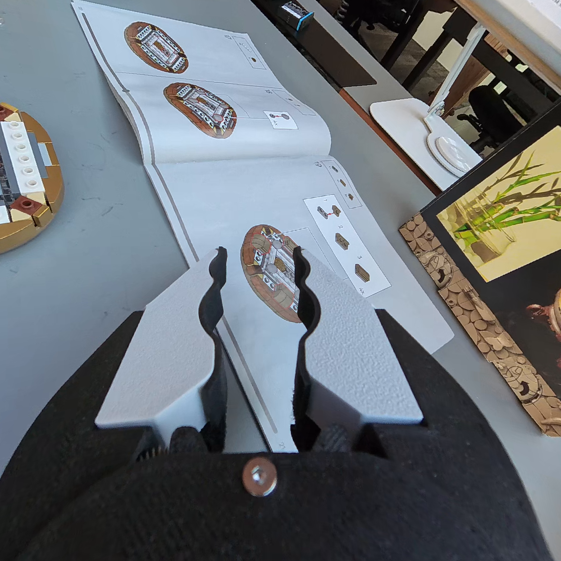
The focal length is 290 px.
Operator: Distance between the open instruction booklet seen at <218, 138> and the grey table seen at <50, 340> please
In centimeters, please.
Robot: 16.7 cm.
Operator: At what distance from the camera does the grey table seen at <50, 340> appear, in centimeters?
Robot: 12.4 cm.
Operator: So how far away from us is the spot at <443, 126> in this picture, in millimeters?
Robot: 443 mm.
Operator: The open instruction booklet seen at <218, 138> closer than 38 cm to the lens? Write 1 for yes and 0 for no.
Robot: 1
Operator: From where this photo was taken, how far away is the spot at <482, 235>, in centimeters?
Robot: 22.3 cm.
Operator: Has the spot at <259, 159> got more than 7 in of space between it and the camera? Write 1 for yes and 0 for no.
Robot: 1
